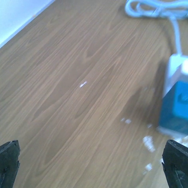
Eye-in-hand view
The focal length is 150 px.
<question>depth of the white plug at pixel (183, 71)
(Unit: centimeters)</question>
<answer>25.4 centimeters</answer>
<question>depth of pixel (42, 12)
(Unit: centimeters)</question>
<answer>47.5 centimeters</answer>
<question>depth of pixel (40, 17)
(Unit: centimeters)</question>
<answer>46.5 centimeters</answer>
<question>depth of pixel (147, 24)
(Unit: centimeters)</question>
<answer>42.8 centimeters</answer>
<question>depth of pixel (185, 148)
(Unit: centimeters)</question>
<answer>7.9 centimeters</answer>
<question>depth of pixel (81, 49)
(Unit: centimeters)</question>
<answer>39.3 centimeters</answer>
